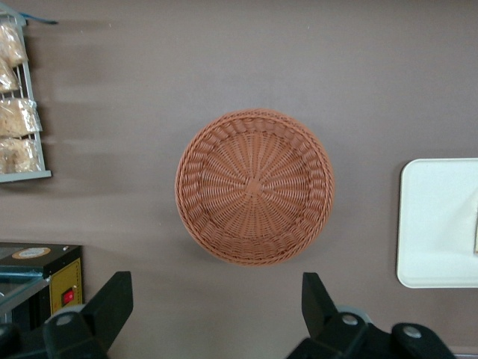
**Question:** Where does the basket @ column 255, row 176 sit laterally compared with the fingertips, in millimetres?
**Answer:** right by 42 mm

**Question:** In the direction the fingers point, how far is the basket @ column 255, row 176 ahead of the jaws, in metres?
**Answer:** 0.415 m

